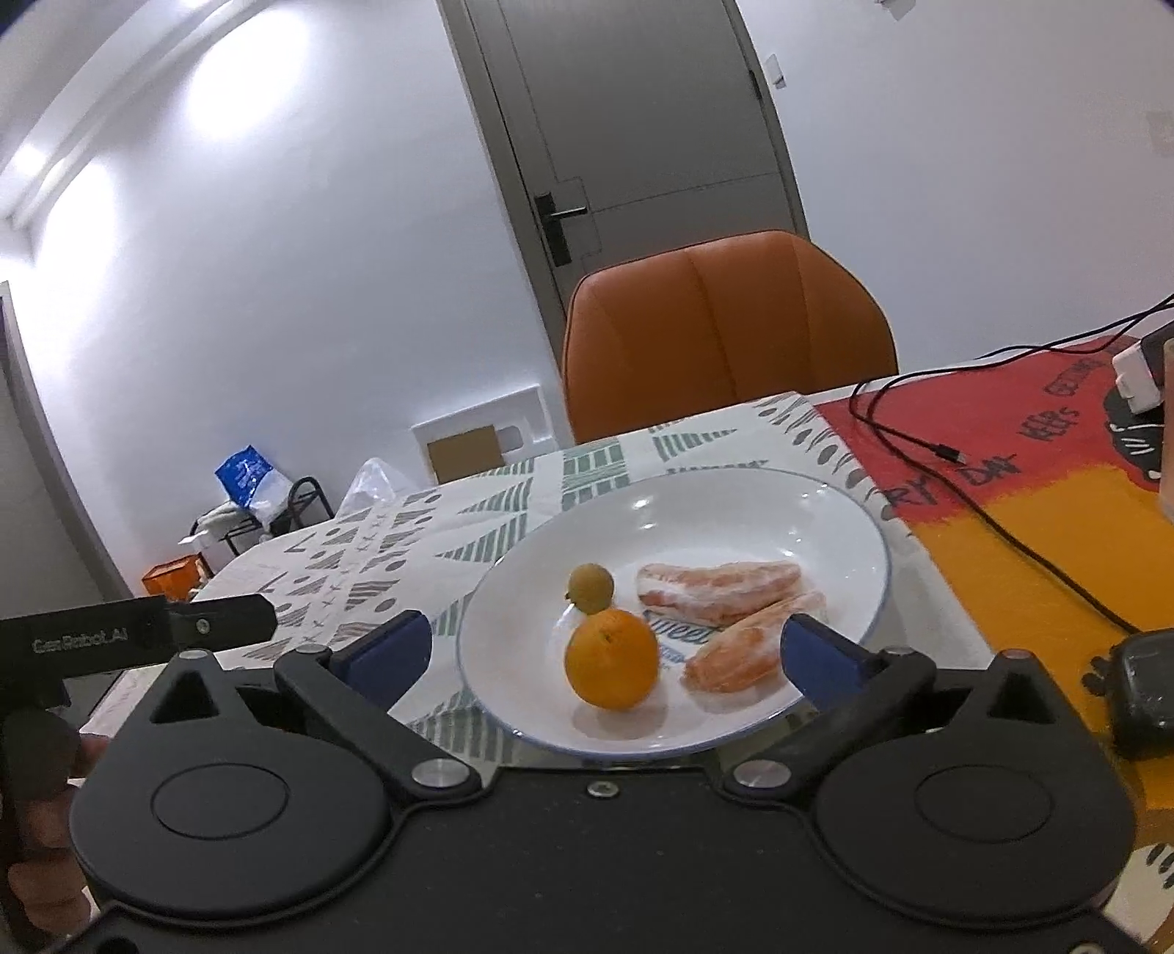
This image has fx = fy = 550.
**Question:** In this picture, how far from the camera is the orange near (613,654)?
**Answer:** 0.213 m

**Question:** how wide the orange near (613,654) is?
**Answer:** 0.040 m

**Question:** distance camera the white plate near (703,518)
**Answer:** 0.317 m

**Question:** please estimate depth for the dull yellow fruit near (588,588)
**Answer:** 0.277 m

